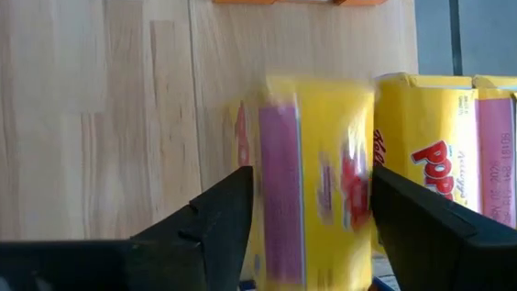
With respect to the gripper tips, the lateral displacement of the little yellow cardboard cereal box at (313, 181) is 0.2 cm to the left.
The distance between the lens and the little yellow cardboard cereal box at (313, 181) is 9.3 cm.
